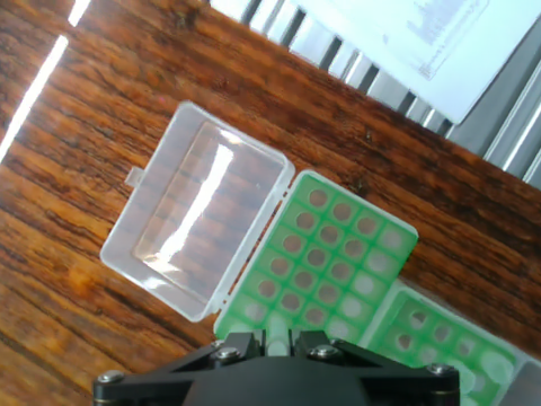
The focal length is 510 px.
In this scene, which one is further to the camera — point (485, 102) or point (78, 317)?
point (78, 317)

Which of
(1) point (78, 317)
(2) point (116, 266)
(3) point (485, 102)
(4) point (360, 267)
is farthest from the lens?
(1) point (78, 317)

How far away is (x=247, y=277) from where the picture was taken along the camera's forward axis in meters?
0.329

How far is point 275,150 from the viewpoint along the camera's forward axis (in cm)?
45.4

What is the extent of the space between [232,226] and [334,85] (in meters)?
0.155

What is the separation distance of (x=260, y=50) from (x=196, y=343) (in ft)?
0.886

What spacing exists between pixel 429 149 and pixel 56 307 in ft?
1.205

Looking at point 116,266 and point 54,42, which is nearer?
point 116,266

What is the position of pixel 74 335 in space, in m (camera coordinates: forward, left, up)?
(0.477, 0.179, -0.122)

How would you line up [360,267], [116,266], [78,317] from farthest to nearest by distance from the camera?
[78,317]
[116,266]
[360,267]

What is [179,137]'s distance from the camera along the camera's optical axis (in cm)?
36.7

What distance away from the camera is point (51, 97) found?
0.465 m

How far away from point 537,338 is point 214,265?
29.6 centimetres

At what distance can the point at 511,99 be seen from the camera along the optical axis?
44.3 cm

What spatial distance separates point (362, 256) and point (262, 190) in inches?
6.09

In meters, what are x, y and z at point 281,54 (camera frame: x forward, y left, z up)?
(0.450, -0.010, 0.131)

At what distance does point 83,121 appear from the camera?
0.464 metres

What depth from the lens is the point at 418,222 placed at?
452 millimetres

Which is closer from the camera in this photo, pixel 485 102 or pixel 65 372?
pixel 485 102

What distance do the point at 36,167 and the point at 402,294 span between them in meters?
0.342

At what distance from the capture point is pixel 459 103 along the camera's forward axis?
0.444m

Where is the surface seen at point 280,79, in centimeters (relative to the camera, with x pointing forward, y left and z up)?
(45.2, -0.9, 11.0)

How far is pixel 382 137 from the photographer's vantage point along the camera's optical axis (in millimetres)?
450
